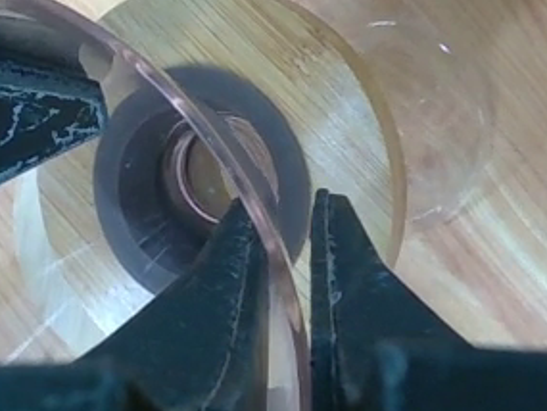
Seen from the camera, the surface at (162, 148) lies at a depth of one hundred ninety-nine millimetres.
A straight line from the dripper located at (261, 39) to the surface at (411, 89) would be one hundred forty-six millimetres long.
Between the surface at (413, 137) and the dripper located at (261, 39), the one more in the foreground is the dripper located at (261, 39).
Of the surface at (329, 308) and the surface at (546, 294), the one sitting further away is the surface at (546, 294).
